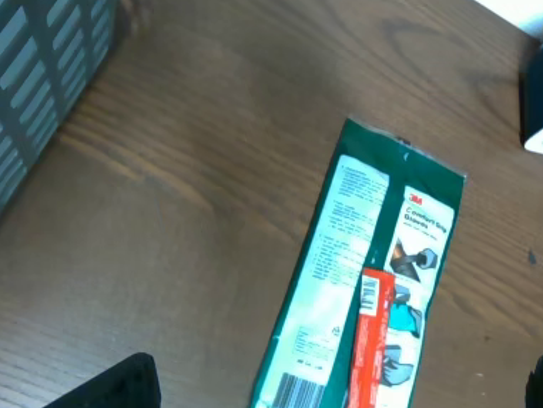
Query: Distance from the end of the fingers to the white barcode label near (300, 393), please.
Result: 29.4 cm
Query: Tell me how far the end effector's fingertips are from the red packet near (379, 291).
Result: 31.4 cm
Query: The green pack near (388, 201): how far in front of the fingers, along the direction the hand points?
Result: 32.2 cm
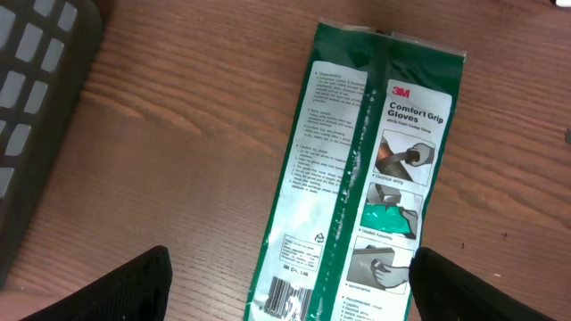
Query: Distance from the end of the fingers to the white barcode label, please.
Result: 17.4 cm
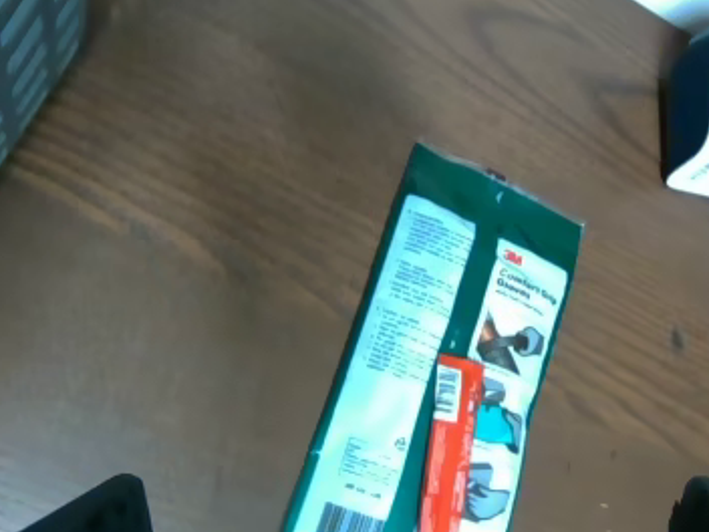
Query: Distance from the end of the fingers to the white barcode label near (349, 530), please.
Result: 29.4 cm
